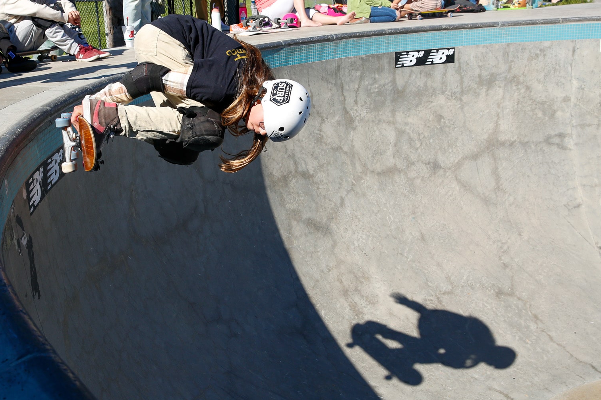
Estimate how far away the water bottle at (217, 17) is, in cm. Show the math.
Edge pixels: (216, 7), (218, 30)
Real size ≈ 33.3 cm
Apparent size = √((218 - 216)² + (30 - 7)²) = 23 px
Focal length ≈ 570 px
Distance from the camera = focal length · real size / apparent size = 570 · 33.3 / 23 = 825.3 cm
